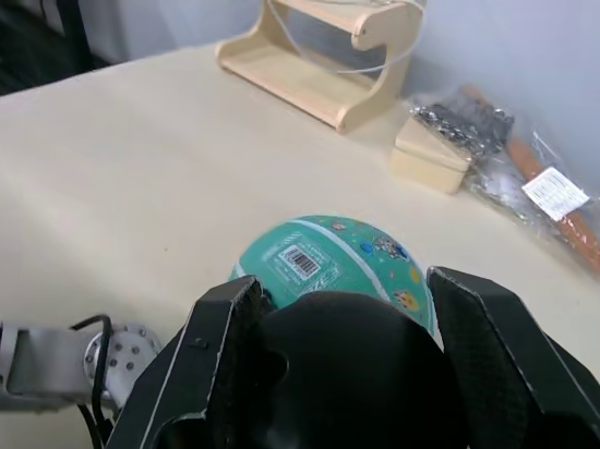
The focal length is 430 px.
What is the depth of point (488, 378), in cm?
6.7
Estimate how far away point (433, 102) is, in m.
0.644
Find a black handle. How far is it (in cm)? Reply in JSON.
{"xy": [358, 414], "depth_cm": 6.9}
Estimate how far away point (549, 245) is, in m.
0.543
